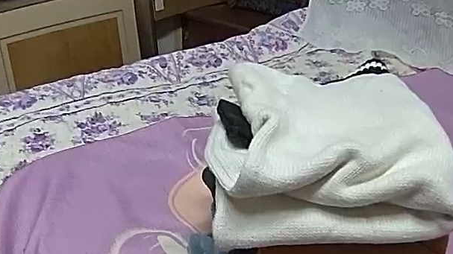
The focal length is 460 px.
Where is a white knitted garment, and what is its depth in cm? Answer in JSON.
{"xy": [351, 161], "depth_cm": 28.6}
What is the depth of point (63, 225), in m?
0.505
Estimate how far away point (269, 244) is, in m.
0.304
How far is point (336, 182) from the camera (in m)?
0.286
